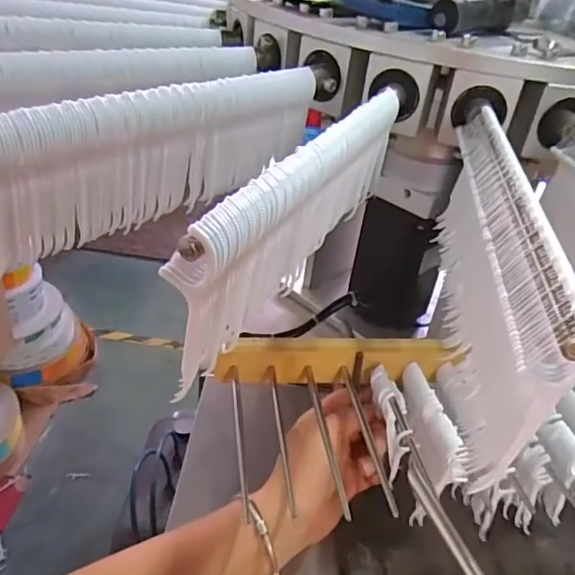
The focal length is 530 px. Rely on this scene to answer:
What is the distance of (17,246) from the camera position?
238 millimetres

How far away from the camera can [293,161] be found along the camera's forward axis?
210mm

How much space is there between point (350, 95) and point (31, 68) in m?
0.190

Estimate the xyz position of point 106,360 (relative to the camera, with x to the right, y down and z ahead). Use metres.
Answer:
(-0.642, 0.260, 1.902)

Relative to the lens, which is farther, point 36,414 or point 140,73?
point 36,414

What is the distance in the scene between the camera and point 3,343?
1.512 m

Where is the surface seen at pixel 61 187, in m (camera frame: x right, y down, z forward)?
(-0.101, -0.045, 0.239)

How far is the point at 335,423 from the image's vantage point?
0.380m

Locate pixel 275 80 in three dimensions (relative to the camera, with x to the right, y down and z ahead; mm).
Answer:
(-7, -123, 316)

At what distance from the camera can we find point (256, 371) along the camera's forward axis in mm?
400

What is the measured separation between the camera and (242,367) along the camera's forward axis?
0.397m

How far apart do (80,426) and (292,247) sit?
5.692 ft

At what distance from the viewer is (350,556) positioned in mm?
403

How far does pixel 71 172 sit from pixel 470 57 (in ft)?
0.773

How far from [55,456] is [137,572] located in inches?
60.50

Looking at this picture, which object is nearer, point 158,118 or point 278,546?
point 158,118

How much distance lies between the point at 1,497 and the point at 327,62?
4.815 ft

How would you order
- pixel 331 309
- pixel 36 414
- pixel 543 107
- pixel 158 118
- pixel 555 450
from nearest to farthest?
1. pixel 158 118
2. pixel 543 107
3. pixel 555 450
4. pixel 331 309
5. pixel 36 414

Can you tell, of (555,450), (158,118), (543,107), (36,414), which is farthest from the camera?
(36,414)

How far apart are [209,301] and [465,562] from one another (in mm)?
203

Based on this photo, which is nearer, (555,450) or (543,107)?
(543,107)

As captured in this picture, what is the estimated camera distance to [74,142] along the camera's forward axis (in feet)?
0.753

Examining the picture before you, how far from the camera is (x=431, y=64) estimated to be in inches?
12.63
